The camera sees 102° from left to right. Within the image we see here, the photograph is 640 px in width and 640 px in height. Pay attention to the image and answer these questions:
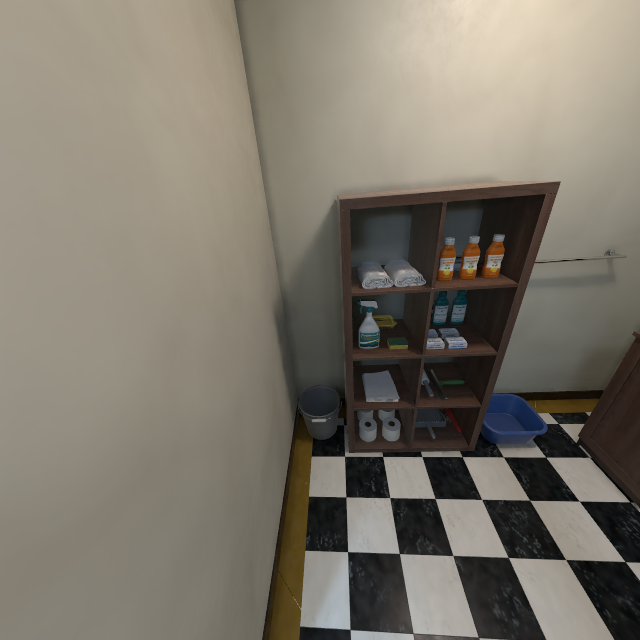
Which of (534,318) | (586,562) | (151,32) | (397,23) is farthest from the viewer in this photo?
(534,318)

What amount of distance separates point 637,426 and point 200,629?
1919 millimetres

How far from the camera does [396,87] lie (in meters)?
1.093

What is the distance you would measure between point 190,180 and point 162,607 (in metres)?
0.862

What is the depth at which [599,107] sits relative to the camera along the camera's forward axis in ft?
3.612

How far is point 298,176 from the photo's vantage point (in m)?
1.264

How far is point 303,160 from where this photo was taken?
4.039ft

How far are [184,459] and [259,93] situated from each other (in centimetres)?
140.7

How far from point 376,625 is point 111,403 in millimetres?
1341

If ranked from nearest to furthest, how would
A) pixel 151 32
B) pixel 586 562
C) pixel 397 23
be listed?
1. pixel 151 32
2. pixel 397 23
3. pixel 586 562

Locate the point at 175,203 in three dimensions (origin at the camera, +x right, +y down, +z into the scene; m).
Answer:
(-0.312, -0.251, 0.553)

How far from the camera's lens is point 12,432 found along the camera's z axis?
26.1 cm

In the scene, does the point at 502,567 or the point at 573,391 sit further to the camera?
the point at 573,391

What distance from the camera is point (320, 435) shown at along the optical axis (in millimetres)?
1703

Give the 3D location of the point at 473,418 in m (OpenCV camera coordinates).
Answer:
(0.895, 0.575, 1.495)

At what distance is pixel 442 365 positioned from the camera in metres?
1.717

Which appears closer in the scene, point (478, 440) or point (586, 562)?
point (586, 562)

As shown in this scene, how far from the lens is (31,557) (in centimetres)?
27.1

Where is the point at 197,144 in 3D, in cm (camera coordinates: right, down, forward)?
(-31.5, -45.1, 65.8)

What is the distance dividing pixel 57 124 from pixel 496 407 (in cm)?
231.2

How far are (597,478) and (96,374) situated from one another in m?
2.237

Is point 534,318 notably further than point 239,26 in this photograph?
Yes

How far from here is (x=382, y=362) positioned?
5.851 feet
